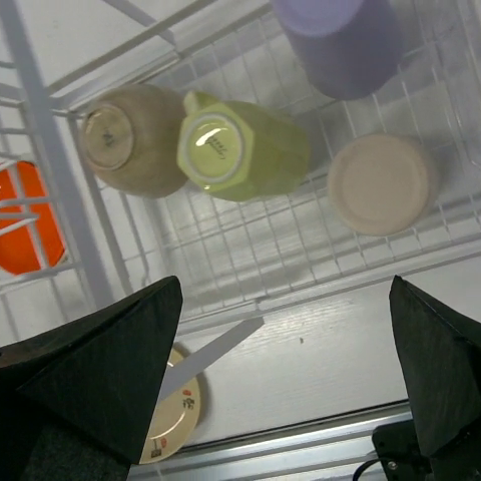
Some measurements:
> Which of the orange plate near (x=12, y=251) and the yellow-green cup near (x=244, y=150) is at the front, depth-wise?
The yellow-green cup
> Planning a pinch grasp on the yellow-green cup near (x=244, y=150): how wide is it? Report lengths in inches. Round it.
3 in
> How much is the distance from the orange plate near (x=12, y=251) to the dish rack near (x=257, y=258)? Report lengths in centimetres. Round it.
35 cm
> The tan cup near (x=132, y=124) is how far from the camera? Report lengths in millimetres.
347 mm
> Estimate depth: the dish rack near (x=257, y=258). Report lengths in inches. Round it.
18 in
